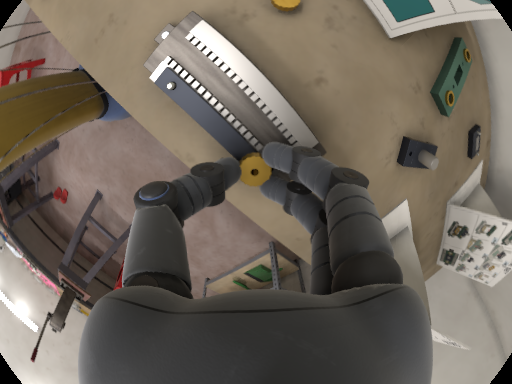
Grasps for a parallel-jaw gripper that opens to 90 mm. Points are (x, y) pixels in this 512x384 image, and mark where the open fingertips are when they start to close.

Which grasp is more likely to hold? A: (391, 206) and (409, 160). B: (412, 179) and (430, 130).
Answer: B

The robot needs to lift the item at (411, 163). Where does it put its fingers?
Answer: [[414, 174], [426, 135]]

